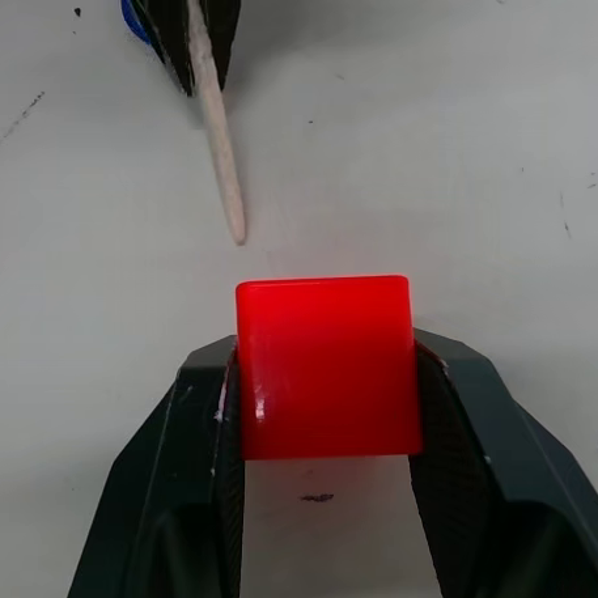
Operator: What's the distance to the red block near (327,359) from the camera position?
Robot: Approximately 8.1 cm
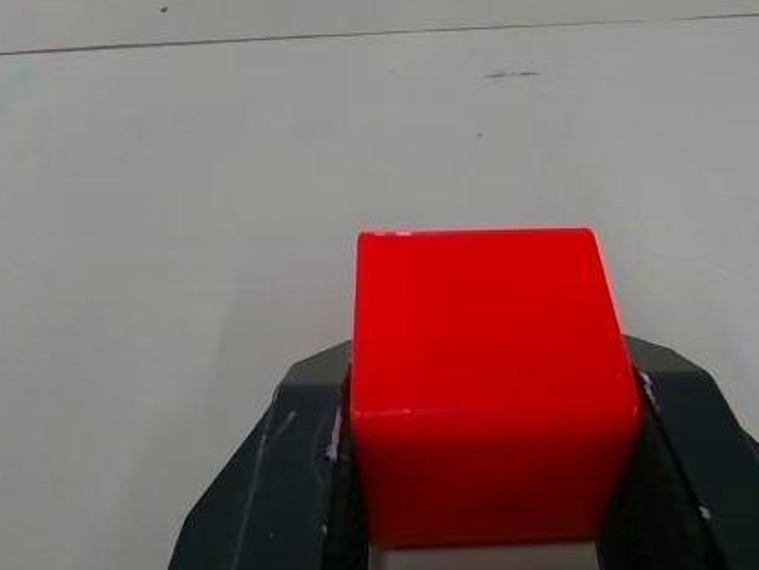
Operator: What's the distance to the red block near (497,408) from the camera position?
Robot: Approximately 6.9 cm
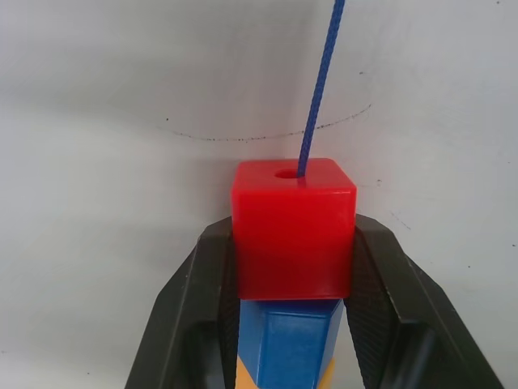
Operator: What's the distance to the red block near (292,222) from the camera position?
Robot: Approximately 7.6 cm
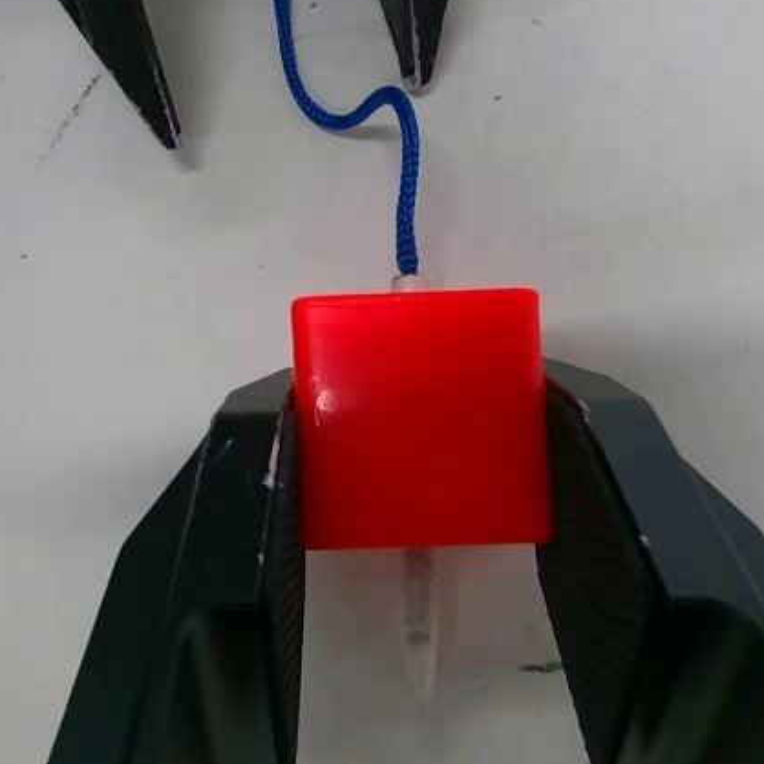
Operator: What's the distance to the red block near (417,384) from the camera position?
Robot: Approximately 8.2 cm
